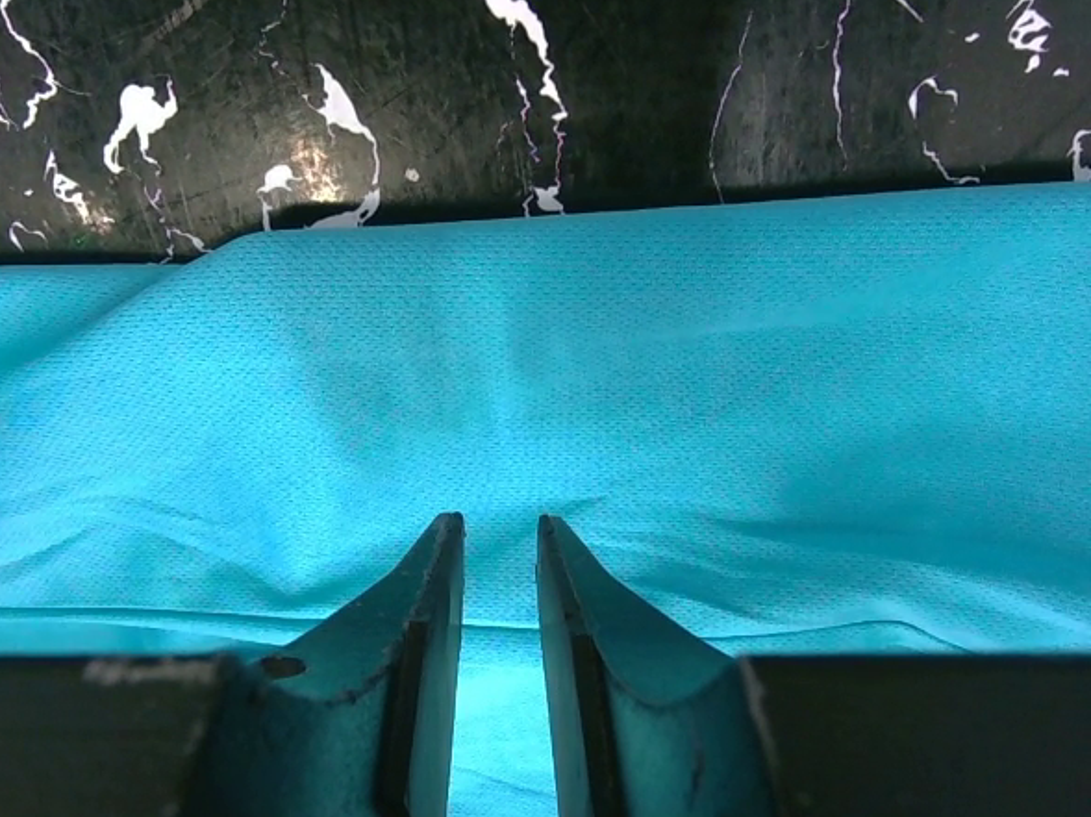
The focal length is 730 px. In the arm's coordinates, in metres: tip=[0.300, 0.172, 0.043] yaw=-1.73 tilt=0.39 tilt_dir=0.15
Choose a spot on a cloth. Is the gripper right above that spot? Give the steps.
Cloth: pixel (804, 417)
Going straight down, the gripper lands at: (513, 456)
Offset right in the picture ≈ 0.066 m
Offset up in the picture ≈ 0.013 m
Picture right, in the arm's axes = (cos(yaw), sin(yaw)) = (cos(-1.73), sin(-1.73)) = (-0.159, -0.987)
Picture up, in the arm's axes = (-sin(yaw), cos(yaw)) = (0.987, -0.159)
Move = offset right · picture right + offset up · picture up = 0.066 · (-0.159, -0.987) + 0.013 · (0.987, -0.159) = (0.002, -0.067) m
Goal = tip + move = (0.300, 0.172) + (0.002, -0.067) = (0.302, 0.105) m
Distance to move = √(0.002² + (-0.067)²) = 0.067 m
Lined up (within 0.02 m)? 0.067 ≥ 0.02, so no
